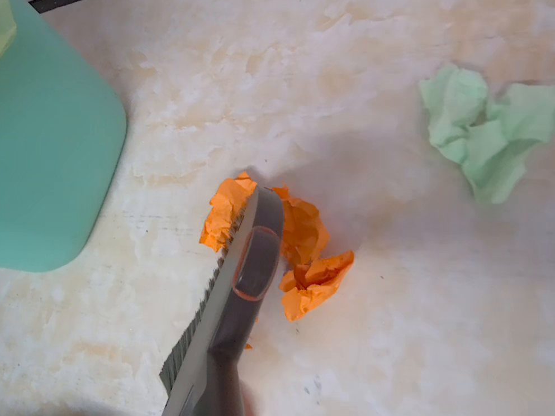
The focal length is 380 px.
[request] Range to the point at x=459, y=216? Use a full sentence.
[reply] The camera sees the point at x=459, y=216 at a depth of 24.2 centimeters.
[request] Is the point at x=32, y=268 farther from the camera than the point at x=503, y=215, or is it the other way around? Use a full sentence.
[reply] Measured from the camera, the farther of the point at x=32, y=268 and the point at x=503, y=215 is the point at x=32, y=268.
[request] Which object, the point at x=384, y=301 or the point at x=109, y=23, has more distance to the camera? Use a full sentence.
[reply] Ranking the point at x=384, y=301 and the point at x=109, y=23 by depth, the farther comes out as the point at x=109, y=23.
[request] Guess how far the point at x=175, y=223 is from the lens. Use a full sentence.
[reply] The camera sees the point at x=175, y=223 at a depth of 30.2 centimeters.
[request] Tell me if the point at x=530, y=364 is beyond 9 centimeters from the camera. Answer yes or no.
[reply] yes
